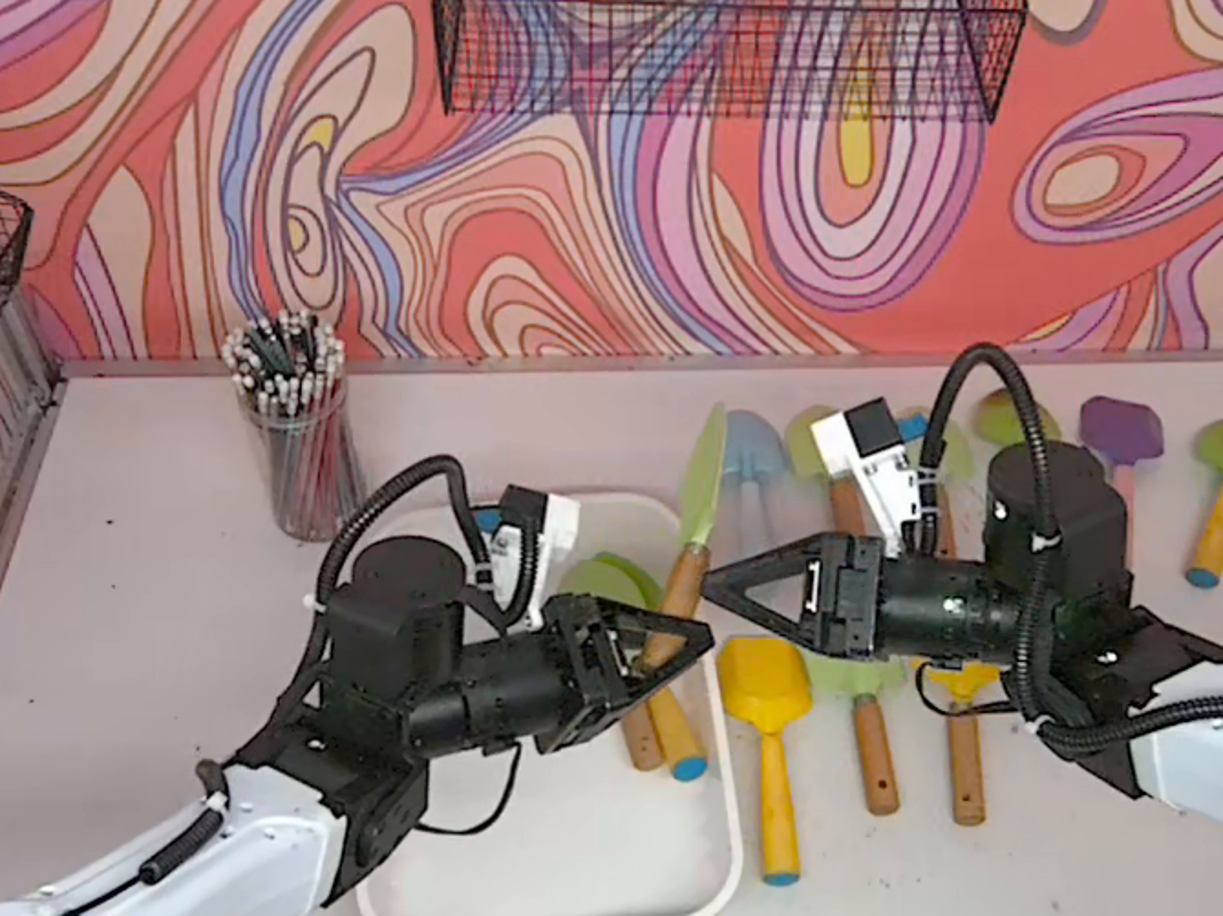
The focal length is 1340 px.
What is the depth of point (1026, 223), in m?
1.159
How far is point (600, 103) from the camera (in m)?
1.071
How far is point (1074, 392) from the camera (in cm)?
121.3
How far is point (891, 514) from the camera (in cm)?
75.6
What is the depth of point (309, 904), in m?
0.610
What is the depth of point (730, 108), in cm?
108.9
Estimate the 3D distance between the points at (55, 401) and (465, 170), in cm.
44.6
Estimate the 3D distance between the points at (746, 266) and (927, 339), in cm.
19.5
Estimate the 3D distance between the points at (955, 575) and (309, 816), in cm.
35.8
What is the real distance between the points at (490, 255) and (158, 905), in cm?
76.3
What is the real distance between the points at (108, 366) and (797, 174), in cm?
66.2
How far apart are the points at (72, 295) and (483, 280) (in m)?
0.370
